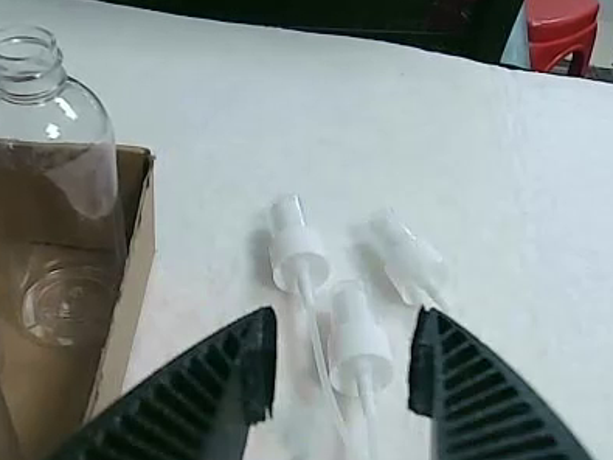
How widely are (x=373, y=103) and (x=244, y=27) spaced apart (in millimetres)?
121

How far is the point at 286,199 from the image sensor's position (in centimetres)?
34.3

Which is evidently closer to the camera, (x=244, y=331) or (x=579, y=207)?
(x=244, y=331)

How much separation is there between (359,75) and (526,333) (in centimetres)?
22.5

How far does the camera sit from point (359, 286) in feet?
1.044

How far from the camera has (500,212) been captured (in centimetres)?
37.6

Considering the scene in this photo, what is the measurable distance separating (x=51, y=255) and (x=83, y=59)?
23.0 cm

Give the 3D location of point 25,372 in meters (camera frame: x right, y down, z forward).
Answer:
(-0.107, 0.054, 0.267)

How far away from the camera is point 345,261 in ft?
1.093

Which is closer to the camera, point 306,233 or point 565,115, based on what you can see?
point 306,233

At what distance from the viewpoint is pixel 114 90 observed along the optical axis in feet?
1.361

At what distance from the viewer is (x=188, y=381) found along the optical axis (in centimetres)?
11.3

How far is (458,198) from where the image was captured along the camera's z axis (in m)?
0.381

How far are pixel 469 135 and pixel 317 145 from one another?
97mm

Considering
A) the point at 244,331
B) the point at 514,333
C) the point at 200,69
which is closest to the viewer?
the point at 244,331

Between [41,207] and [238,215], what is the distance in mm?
132

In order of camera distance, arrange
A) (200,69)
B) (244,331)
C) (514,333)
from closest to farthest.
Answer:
(244,331)
(514,333)
(200,69)

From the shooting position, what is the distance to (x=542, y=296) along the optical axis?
332 millimetres

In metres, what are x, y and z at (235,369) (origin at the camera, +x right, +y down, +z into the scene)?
(-0.012, 0.024, 0.121)

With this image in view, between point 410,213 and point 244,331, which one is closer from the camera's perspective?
point 244,331

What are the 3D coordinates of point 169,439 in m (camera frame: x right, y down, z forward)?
(-0.020, 0.030, 0.101)

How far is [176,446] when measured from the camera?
0.099 m

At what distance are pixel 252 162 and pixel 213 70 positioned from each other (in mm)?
98
